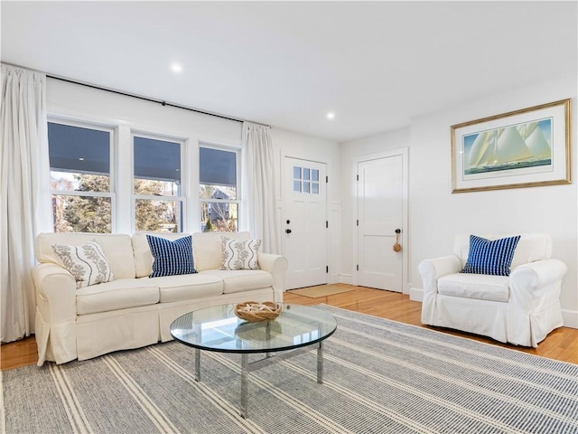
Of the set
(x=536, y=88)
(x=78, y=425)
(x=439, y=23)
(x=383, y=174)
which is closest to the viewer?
(x=78, y=425)

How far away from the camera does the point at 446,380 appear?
82.7 inches

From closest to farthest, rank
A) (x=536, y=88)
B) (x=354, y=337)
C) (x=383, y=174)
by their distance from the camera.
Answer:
(x=354, y=337), (x=536, y=88), (x=383, y=174)

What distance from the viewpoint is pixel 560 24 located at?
245 cm

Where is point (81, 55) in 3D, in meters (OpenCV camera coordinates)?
(-1.76, -1.37, 2.88)

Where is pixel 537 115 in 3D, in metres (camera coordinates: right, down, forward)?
(2.55, -1.04, 3.48)

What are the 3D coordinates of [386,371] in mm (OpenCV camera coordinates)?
(642, 1018, 2240)

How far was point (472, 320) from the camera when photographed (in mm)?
2990

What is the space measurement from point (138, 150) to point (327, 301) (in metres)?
2.94

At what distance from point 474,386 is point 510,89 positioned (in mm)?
3141

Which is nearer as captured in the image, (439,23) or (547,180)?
(439,23)

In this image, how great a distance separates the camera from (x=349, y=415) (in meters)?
1.72

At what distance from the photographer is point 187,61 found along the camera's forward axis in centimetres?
298

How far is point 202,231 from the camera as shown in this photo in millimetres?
4344

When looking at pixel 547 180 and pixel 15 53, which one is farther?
pixel 547 180

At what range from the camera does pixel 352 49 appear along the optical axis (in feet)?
9.11

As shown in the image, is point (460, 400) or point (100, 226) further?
point (100, 226)

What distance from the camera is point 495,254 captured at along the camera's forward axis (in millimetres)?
3223

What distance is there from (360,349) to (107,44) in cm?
313

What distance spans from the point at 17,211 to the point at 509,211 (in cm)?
484

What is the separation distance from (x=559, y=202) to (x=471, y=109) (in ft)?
4.53

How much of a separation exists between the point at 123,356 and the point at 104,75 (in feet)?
8.41

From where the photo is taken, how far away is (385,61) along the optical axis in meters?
2.99
